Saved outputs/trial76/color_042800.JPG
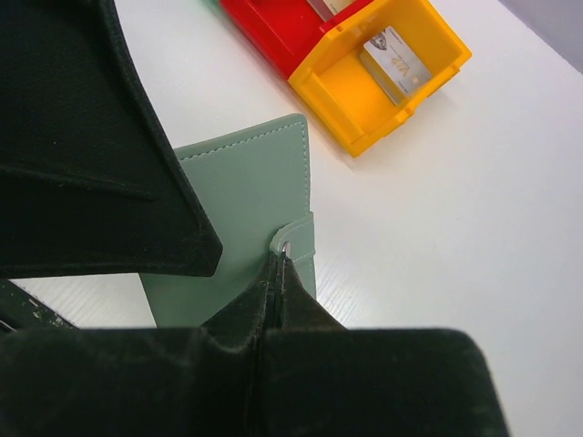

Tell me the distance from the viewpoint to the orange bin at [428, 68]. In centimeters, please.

Roughly 45.5 cm from the viewpoint.

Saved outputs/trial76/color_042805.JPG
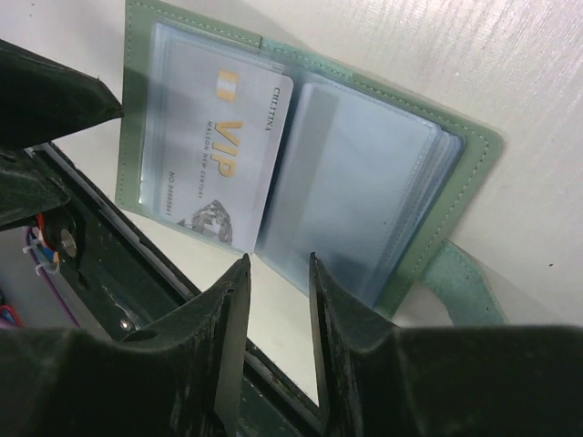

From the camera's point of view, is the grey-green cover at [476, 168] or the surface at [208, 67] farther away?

The surface at [208, 67], it's more distant.

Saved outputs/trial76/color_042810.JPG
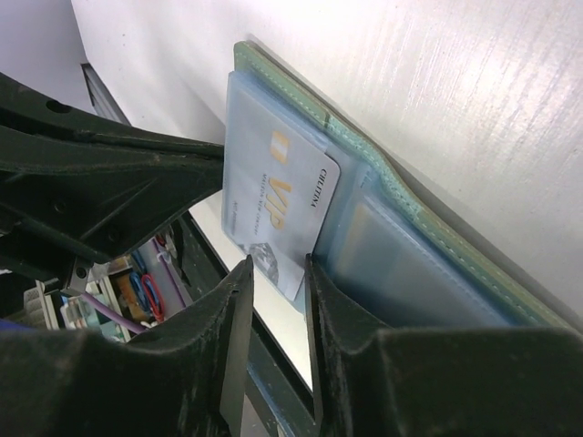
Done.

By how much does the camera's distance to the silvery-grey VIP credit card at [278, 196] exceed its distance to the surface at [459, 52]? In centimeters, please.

Roughly 6.4 cm farther from the camera.

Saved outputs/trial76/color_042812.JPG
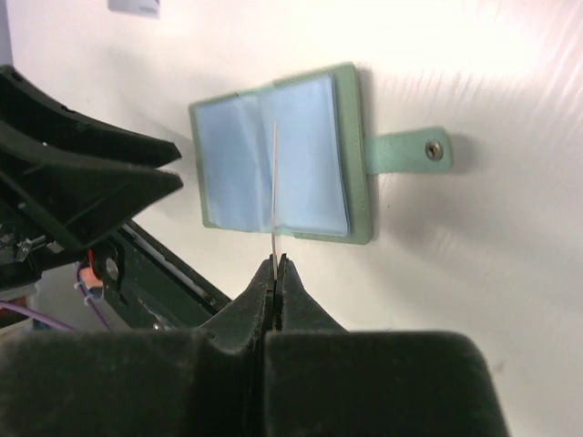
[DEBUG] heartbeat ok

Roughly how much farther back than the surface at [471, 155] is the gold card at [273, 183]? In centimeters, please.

by 7.5 cm

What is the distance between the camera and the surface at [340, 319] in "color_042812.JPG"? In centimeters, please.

I'd estimate 24.9 cm.

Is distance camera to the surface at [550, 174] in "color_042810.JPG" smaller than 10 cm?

Yep

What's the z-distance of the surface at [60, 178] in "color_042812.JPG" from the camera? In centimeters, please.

Roughly 22.2 cm from the viewpoint.

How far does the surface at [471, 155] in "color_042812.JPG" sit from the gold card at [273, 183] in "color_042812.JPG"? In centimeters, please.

About 12.6 cm, straight-line.

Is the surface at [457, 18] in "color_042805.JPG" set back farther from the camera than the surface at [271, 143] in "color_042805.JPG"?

Nope

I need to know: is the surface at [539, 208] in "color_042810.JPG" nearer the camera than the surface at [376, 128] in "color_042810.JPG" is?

Yep

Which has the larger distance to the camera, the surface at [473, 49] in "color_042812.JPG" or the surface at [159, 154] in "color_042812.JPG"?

Farther: the surface at [159, 154] in "color_042812.JPG"

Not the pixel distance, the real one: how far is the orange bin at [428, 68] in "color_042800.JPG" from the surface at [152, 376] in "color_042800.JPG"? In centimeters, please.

Straight line: 50.7 cm.

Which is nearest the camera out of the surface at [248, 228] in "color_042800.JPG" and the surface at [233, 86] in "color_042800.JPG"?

The surface at [248, 228] in "color_042800.JPG".

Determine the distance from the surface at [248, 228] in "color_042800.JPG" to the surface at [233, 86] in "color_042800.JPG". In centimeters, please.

That's roughly 31.8 cm.

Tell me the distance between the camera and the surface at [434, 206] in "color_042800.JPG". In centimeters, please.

Depth: 45.7 cm.

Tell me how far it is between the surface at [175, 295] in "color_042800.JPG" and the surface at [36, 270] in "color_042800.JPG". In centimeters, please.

Roughly 7.3 cm in a straight line.

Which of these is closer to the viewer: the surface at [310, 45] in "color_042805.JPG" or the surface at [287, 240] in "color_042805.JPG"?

The surface at [310, 45] in "color_042805.JPG" is closer.

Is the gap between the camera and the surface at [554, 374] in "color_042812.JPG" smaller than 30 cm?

Yep

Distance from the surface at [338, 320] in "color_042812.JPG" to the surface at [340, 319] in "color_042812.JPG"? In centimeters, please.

0.2 cm

